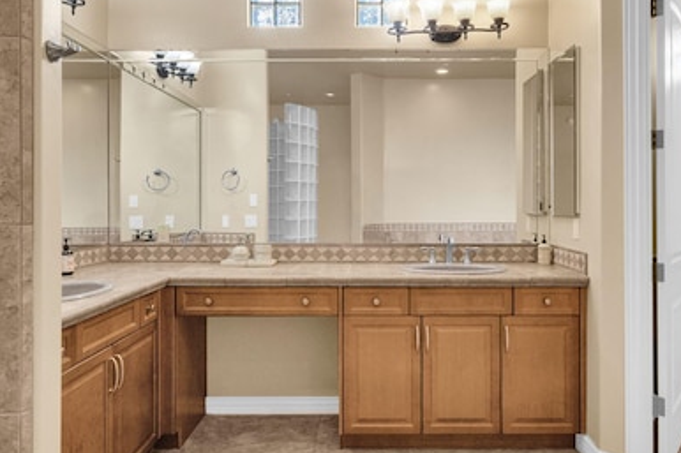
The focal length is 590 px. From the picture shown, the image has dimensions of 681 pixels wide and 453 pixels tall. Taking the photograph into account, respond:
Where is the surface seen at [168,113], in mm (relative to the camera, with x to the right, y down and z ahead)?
(-988, -655, 3418)

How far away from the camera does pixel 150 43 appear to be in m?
3.45

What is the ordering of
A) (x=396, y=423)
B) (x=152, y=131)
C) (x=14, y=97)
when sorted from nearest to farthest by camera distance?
(x=14, y=97) < (x=396, y=423) < (x=152, y=131)

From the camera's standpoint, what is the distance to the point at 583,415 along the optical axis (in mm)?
2817

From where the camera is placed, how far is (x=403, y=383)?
2.87m

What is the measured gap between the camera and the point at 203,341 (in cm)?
341

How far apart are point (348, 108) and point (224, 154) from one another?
754 millimetres

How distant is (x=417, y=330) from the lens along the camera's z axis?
9.37ft

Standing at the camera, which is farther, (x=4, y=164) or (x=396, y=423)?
(x=396, y=423)

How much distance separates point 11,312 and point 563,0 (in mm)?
2918

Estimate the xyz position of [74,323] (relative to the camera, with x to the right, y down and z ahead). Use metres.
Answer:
(-0.88, 0.32, 2.01)

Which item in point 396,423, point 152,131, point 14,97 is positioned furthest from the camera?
point 152,131

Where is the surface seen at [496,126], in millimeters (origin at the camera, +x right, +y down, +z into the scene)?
(903, -582, 3343)

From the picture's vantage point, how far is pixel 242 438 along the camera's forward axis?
3.13 m

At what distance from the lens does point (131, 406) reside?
2.54m

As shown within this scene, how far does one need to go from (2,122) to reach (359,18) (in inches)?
93.5

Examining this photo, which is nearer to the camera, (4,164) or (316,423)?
(4,164)

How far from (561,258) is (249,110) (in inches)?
75.7

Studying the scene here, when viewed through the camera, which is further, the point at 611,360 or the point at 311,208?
the point at 311,208

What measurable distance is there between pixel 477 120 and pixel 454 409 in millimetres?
1589

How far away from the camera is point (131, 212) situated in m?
3.42

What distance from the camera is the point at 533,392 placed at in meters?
2.85

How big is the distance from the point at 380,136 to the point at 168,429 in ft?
6.16
